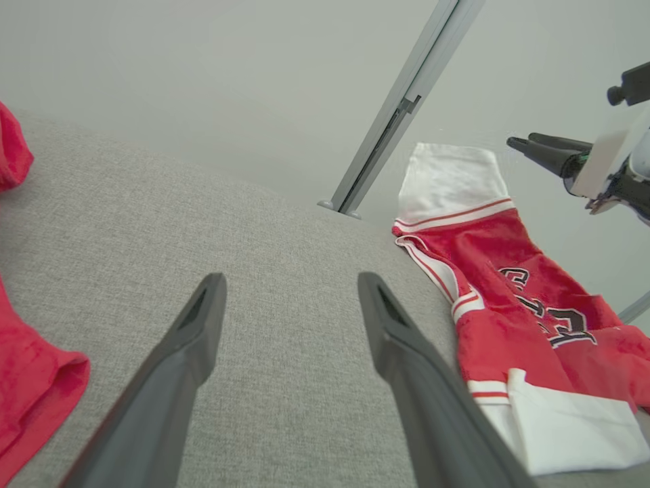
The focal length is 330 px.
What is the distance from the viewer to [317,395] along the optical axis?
18.0 cm

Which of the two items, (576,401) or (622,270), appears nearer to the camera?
(576,401)

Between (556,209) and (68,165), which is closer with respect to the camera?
(68,165)

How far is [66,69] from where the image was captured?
54.9cm

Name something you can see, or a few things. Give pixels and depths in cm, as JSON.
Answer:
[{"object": "metal post", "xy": [401, 108], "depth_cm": 68.2}, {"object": "jersey", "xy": [509, 298], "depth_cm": 33.3}]

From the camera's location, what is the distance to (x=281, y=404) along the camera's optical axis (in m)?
0.17

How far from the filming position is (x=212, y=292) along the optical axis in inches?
3.64

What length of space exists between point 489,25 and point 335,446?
71.4 centimetres

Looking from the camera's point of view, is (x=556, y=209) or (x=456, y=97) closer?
(x=456, y=97)

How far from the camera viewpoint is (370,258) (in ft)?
1.12

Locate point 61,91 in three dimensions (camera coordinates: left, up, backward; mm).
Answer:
(476, 278, -568)

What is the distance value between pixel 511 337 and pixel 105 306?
304mm

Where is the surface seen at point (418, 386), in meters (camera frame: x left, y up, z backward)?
(-0.019, -0.029, -0.068)

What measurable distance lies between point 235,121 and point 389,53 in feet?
1.01

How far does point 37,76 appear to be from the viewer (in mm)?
548

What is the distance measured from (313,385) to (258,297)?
0.07 meters

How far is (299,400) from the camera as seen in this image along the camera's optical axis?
173 mm

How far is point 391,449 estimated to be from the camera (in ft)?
0.57
